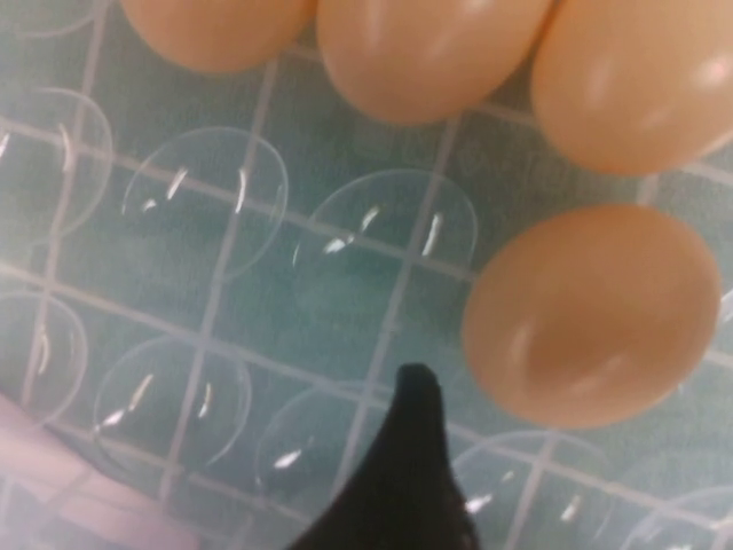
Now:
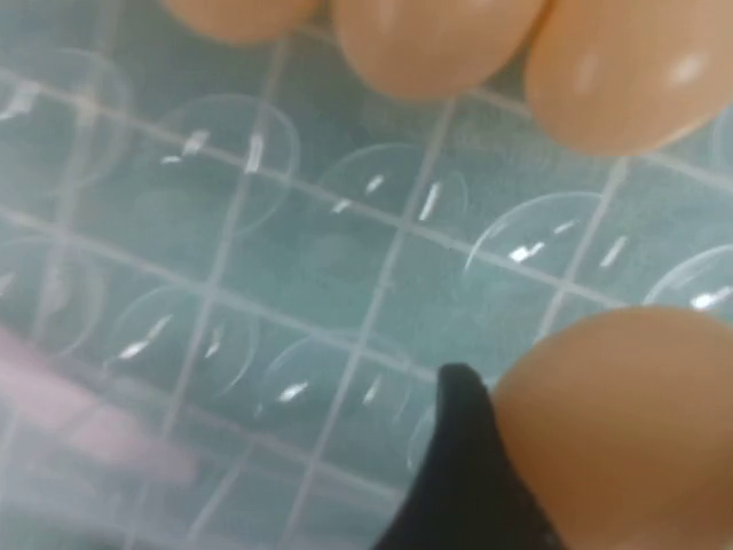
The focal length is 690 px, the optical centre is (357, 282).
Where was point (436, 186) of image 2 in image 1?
[443, 213]
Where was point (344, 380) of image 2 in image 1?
[352, 436]
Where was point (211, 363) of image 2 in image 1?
[204, 423]
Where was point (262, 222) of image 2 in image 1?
[256, 263]
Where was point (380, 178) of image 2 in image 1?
[380, 207]
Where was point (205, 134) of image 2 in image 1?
[194, 170]
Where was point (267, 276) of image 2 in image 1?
[263, 322]
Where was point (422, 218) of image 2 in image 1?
[425, 252]
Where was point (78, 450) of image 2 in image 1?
[69, 522]
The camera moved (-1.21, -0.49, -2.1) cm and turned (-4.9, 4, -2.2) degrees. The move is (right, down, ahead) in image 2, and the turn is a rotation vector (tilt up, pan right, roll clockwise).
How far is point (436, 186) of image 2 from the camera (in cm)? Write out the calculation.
Same point in image 1: (443, 213)
Lens distortion: small
Without the rotation = (443, 213) rotated by (4.9, -4, 2.2) degrees = (399, 156)
Shift in x = 399 - 436 = -37 px
Pixels from centre = 399 - 357 = 42 px
Depth = (focal length * move right - pixels from centre * move ahead) / shift = (690 * (-1.21) - 42 * (-2.1)) / (-37) = (-834.9 - (-88.2)) / (-37) = -746.7 / (-37) = 20.2 cm
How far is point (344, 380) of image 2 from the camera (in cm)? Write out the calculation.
Same point in image 1: (352, 436)
Lens distortion: small
Without the rotation = (352, 436) rotated by (4.9, -4, 2.2) degrees = (299, 374)
Shift in x = 299 - 344 = -45 px
Pixels from centre = 299 - 357 = -58 px
Depth = (focal length * move right - pixels from centre * move ahead) / shift = (690 * (-1.21) - (-58) * (-2.1)) / (-45) = (-834.9 - 121.8) / (-45) = -956.7 / (-45) = 21.3 cm
